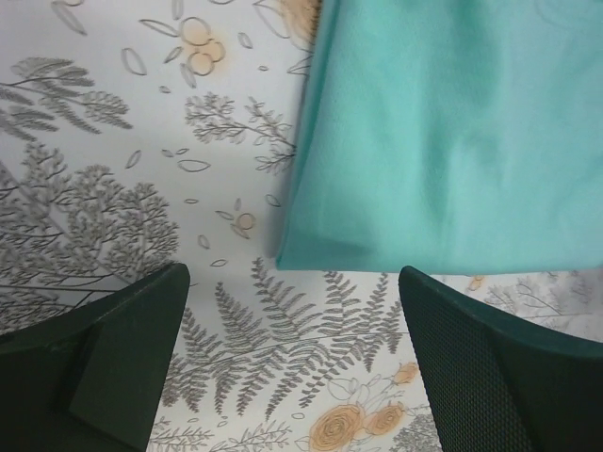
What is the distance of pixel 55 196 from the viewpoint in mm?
124

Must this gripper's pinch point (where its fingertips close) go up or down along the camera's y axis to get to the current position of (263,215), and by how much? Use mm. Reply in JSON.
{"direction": "up", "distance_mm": 24}

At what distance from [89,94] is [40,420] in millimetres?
95

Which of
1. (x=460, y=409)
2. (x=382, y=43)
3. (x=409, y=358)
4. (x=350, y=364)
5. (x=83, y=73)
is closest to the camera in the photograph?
(x=460, y=409)

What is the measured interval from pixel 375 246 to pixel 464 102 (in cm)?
7.5

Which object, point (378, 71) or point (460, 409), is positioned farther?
point (378, 71)

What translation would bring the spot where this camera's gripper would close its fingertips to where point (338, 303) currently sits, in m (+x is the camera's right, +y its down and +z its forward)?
(0.025, 0.021, 0.045)

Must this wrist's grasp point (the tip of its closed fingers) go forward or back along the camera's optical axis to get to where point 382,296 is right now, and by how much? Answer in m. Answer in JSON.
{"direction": "forward", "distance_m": 0.056}

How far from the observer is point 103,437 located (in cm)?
8.7

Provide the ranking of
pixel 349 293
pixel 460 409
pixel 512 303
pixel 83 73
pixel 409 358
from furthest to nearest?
pixel 512 303, pixel 409 358, pixel 349 293, pixel 83 73, pixel 460 409

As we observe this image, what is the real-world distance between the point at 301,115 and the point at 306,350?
4.78 inches

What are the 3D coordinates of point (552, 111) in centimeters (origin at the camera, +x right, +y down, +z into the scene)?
(14.1, -6.4, 19.9)

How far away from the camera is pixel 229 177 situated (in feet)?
0.48

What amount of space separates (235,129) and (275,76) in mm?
25

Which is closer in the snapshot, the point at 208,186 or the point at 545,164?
the point at 208,186

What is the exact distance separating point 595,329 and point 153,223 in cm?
39.5

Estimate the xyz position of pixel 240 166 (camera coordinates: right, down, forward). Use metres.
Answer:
(-0.021, -0.025, 0.146)

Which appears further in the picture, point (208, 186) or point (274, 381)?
point (274, 381)

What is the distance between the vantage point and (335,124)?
14.4 centimetres

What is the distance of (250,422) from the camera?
0.20 m

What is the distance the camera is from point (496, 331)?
0.08 m

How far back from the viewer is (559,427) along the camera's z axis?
0.06m

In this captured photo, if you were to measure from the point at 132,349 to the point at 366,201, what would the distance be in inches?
4.09

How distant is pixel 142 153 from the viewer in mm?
130

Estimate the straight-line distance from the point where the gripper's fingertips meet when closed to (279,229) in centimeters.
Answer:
2.3

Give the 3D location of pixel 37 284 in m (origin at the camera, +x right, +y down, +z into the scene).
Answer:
(-0.093, 0.020, 0.132)

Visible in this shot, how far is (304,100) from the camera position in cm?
14.6
